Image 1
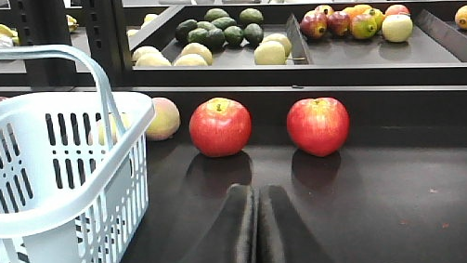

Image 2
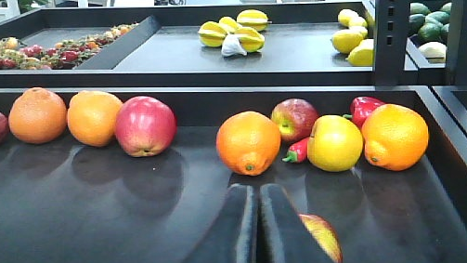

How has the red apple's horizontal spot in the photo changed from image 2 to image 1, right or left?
Right
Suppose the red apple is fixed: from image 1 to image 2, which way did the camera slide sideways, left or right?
Right
